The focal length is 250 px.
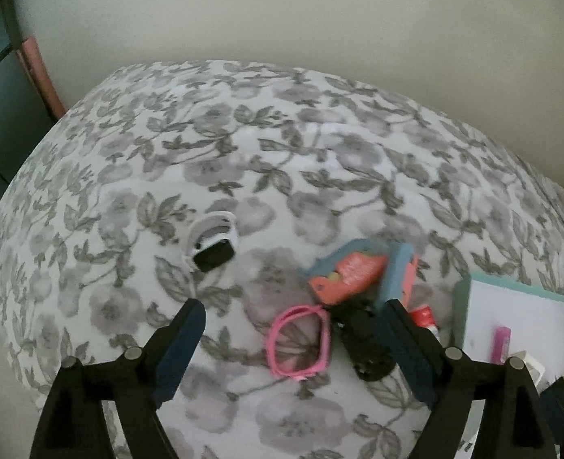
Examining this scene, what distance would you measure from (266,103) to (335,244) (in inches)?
9.55

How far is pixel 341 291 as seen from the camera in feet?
0.617

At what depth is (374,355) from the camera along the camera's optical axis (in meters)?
0.161

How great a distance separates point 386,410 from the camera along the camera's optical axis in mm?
156

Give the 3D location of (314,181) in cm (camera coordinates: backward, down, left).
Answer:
(-26.4, -5.2, -3.5)

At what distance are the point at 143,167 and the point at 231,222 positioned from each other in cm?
17.2

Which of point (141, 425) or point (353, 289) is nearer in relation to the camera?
point (141, 425)

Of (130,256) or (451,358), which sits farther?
(130,256)

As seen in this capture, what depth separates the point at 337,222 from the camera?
0.790ft

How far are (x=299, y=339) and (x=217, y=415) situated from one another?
9.8cm

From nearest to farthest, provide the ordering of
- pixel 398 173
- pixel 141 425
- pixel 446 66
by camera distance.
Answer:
pixel 141 425, pixel 398 173, pixel 446 66

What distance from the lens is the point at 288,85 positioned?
0.365 meters

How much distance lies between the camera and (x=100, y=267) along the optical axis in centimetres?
22.2

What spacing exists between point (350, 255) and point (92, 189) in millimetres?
345

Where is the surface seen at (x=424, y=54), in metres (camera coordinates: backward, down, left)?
(-0.297, -0.303, -0.240)

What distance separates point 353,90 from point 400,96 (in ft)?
0.284

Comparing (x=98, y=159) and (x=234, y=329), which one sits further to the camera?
(x=98, y=159)

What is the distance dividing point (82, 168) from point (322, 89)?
1.356 ft

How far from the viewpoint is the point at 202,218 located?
230 mm

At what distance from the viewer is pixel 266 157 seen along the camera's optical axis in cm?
27.4

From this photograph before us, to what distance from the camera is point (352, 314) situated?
0.561 ft

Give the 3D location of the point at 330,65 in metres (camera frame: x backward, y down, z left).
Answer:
(-0.392, -0.310, -0.089)

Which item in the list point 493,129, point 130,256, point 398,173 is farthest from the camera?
point 493,129
